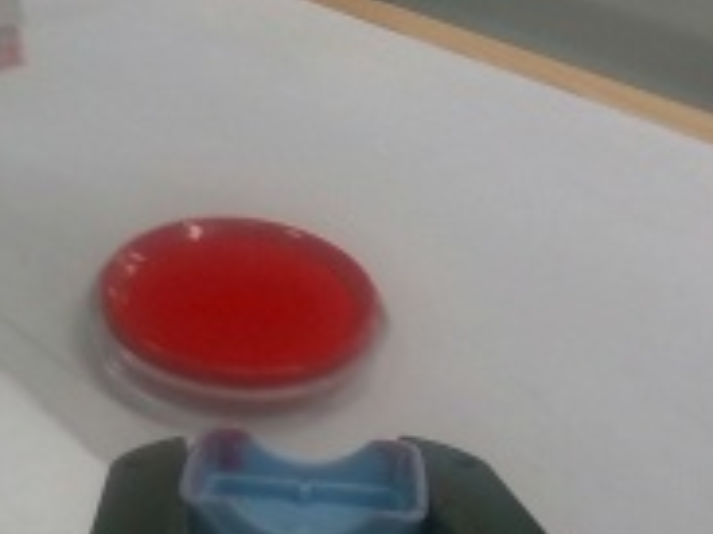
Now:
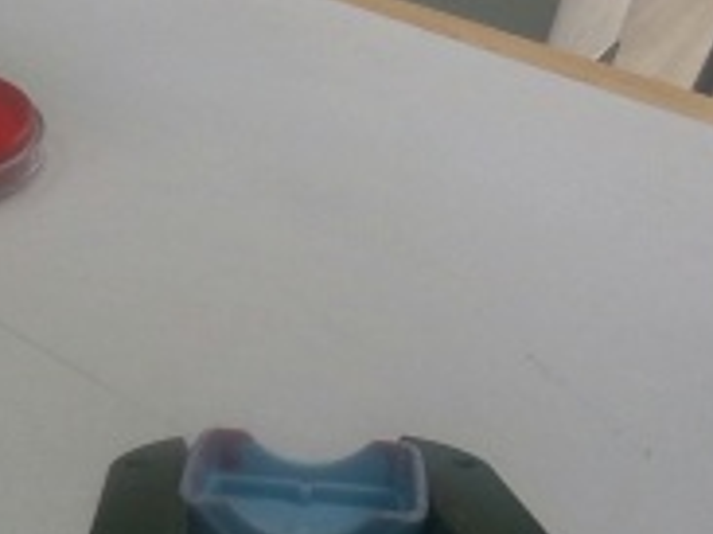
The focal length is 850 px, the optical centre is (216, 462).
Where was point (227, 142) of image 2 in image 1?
[580, 323]
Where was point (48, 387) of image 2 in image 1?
out of view
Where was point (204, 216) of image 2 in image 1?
[584, 438]
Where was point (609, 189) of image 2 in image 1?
out of view
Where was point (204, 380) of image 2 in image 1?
out of view
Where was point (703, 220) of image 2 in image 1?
out of view
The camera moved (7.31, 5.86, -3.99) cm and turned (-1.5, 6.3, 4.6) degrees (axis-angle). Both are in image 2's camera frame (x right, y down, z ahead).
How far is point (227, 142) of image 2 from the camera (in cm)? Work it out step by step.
Match in image 1: (580, 323)
Lens distortion: small
Without the rotation = (580, 323) rotated by (1.5, -6.3, -4.6) degrees = (463, 282)
Shift in x = 463 - 227 = 236 px
Pixels from centre = 463 - 216 = 247 px
Depth = (focal length * move right - pixels from centre * move ahead) / shift = (850 * 7.31 - 247 * (-3.99)) / 236 = (6213.5 - (-985.53)) / 236 = 7199.03 / 236 = 30.5 cm
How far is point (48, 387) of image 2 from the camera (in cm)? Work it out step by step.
Match in image 1: out of view, so can't triangulate
Estimated depth ~ 20.4 cm
